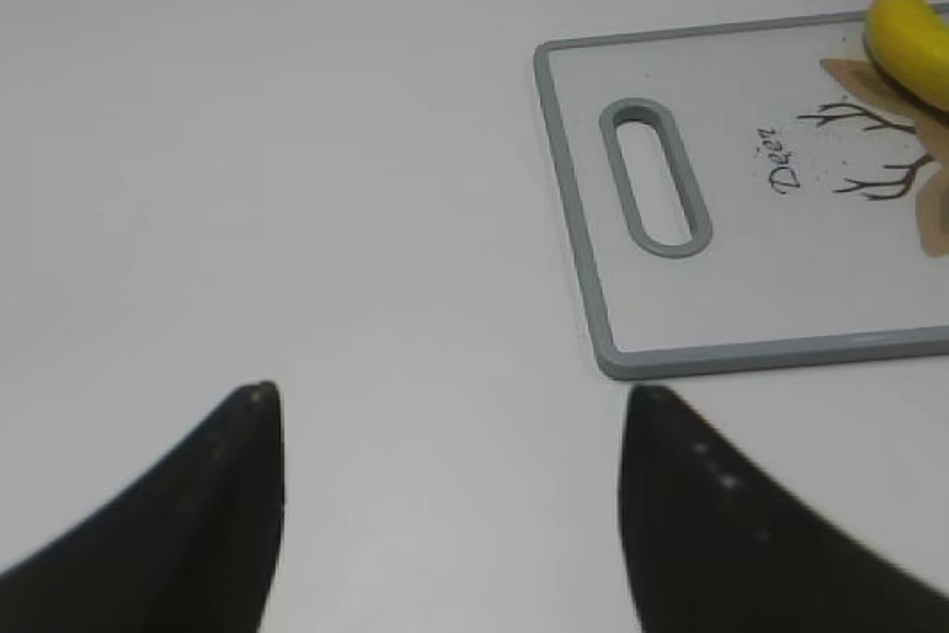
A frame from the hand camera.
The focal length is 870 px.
What left-right shift would put the TCP in line with the glossy yellow plastic banana in mm? No need to be exact. Reply in plain English. Answer: 250 mm to the right to line up with the glossy yellow plastic banana.
fingertips to the glossy yellow plastic banana, forward component along the gripper's axis only in mm? No need to be exact. Tell me briefly. Answer: Close to 344 mm.
distance camera the grey-rimmed white cutting board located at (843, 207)
Give it in mm. No need to be exact. Tell me briefly. Answer: 427 mm from the camera.
left or right to line up w/ the grey-rimmed white cutting board? Tell me briefly. Answer: The grey-rimmed white cutting board? right.
